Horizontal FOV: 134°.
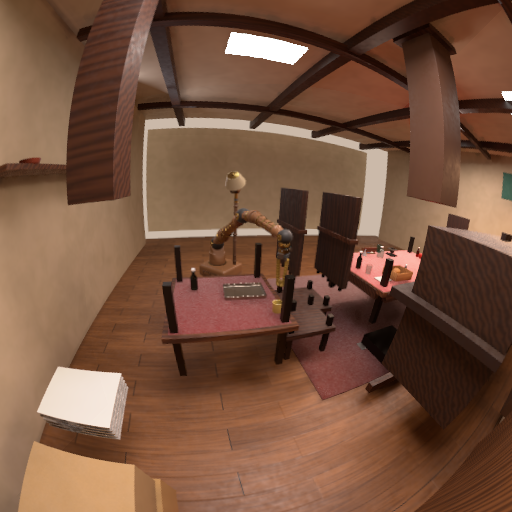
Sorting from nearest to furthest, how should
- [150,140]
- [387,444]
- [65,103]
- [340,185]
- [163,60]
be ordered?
[387,444] < [65,103] < [163,60] < [150,140] < [340,185]

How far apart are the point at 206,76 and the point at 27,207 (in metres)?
3.061

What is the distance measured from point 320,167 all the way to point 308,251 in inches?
155.11

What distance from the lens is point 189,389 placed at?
155.9 centimetres

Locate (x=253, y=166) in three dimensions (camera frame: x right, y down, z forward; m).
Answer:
(-0.083, -2.980, 6.894)

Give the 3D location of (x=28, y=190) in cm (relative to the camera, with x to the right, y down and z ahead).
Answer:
(-182.7, -52.6, 101.8)

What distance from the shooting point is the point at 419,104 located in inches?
46.03

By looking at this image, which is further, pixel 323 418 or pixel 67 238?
pixel 67 238

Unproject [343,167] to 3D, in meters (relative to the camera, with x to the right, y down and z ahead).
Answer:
(3.448, -3.487, 7.696)

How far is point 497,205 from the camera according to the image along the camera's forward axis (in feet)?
9.359

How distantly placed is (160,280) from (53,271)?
6.748ft

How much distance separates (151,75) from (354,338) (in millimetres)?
4611

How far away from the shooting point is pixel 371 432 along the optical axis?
3.698 ft

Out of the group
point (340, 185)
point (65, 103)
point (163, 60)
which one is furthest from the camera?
point (340, 185)

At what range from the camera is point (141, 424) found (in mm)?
1138

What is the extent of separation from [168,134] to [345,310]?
268.24 inches

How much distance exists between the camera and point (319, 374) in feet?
5.797

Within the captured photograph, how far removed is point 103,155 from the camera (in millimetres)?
606

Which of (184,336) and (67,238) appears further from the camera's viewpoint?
(67,238)

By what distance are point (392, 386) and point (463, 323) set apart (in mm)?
1244

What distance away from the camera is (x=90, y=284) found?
2.228 metres

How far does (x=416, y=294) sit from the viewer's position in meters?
1.035

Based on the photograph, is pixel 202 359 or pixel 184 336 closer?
pixel 184 336
